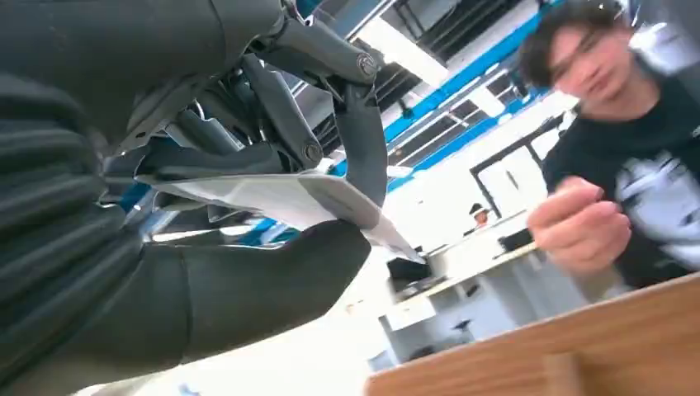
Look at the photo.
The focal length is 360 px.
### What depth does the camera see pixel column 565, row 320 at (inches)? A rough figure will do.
about 5 inches

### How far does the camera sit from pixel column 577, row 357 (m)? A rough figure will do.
about 0.13 meters

